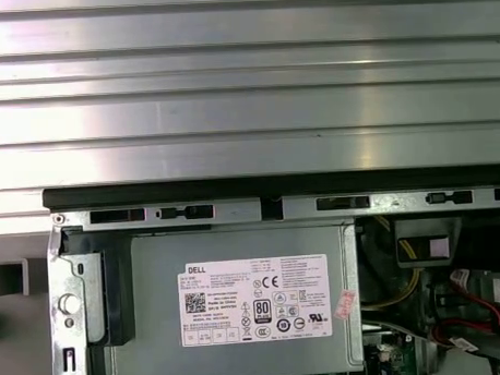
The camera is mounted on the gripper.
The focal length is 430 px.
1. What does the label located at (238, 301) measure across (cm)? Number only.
4.2
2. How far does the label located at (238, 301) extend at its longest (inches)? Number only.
3.0
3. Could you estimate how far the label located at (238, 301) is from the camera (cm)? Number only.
22.1
